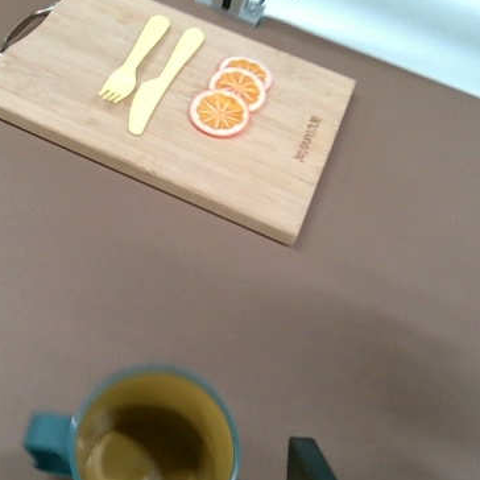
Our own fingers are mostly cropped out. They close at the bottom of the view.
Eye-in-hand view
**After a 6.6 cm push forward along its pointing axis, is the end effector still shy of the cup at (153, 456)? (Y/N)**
Y

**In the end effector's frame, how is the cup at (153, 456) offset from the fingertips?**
0.1 cm to the right, 6.5 cm down and 14.7 cm forward

